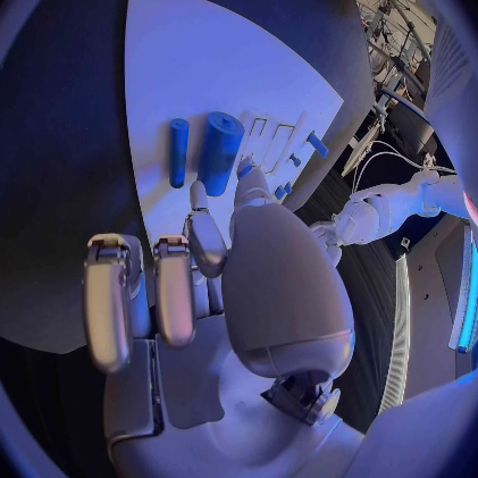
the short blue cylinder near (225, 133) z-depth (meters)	0.106
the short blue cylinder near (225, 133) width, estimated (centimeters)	2.7
